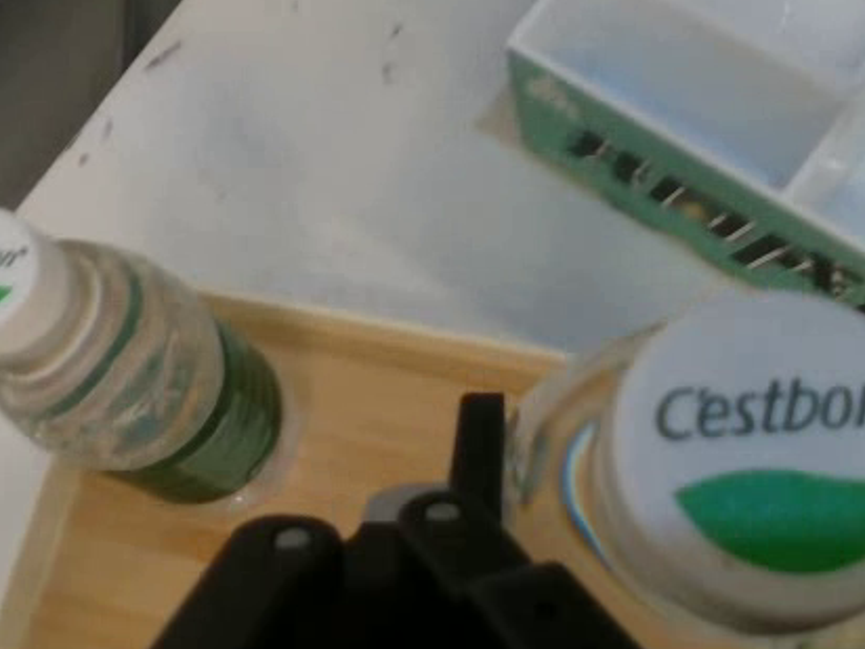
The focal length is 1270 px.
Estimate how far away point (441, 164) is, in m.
0.50
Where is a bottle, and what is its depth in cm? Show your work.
Location: (112, 366)
Opposite edges: (38, 441), (151, 264)
Size in pixels = sqrt((151 - 38)^2 + (441 - 264)^2) = 210 px
Actual size ≈ 5.5 cm
Distance from the camera = focal length * actual size / size in pixels = 1270 * 5.5 / 210 = 33.3 cm
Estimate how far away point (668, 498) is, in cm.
13.5
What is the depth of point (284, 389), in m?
0.45
